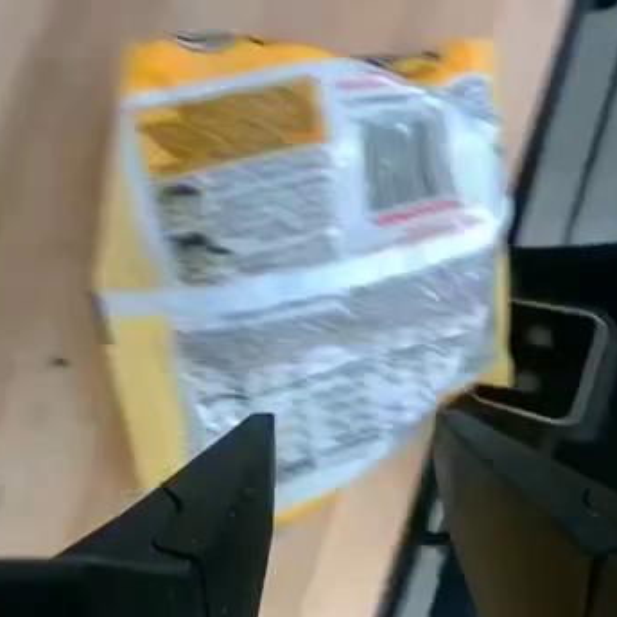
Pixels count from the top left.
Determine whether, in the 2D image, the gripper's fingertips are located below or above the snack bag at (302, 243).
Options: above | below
below
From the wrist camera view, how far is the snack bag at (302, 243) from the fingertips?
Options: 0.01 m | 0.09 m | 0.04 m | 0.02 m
0.04 m
